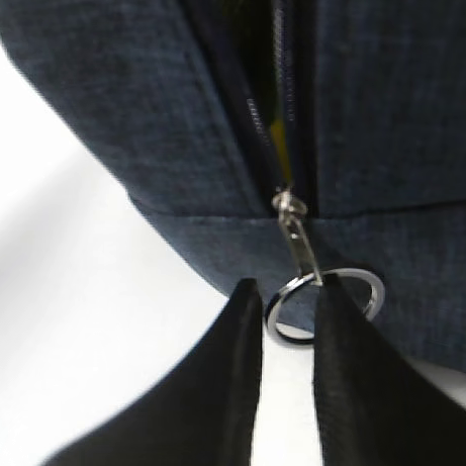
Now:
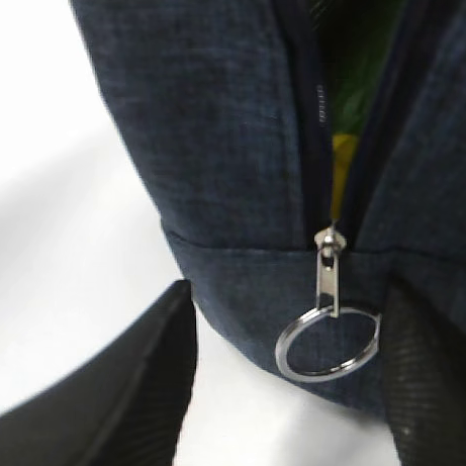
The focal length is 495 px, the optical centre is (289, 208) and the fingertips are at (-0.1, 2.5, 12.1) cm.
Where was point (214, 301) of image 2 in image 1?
[204, 266]
